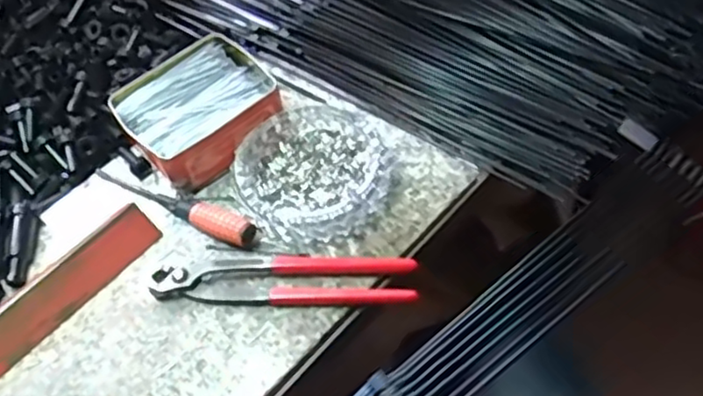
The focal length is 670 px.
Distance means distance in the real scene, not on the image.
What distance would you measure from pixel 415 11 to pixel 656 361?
0.933 m

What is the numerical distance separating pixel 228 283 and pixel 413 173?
6.96 inches

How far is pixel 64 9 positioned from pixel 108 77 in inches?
5.11

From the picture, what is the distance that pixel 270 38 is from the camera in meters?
0.660

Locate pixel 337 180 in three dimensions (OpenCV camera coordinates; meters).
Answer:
(-0.012, -0.015, 0.553)

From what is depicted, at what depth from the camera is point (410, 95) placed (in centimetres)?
61.8

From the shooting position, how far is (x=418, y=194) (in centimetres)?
55.3

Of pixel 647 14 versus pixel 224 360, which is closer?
pixel 224 360

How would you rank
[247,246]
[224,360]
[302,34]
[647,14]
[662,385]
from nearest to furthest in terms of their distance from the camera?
[224,360], [247,246], [647,14], [302,34], [662,385]

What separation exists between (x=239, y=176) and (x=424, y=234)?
15.6cm

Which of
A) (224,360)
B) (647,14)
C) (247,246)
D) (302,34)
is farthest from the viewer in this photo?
(302,34)

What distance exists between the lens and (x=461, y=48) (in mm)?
634

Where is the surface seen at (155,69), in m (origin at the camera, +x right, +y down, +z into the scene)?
(-0.174, -0.114, 0.599)

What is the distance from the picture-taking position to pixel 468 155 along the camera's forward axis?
22.83 inches

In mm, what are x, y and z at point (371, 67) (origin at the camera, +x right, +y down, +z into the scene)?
(19, -124, 641)

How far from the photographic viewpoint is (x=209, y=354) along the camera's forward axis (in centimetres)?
48.6

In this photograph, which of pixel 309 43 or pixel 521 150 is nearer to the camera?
pixel 521 150

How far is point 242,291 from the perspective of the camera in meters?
0.510

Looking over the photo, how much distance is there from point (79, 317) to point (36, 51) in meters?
0.282

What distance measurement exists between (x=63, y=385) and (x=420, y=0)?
1.529 ft

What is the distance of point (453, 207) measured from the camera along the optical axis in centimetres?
54.4

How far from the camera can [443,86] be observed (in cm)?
62.0
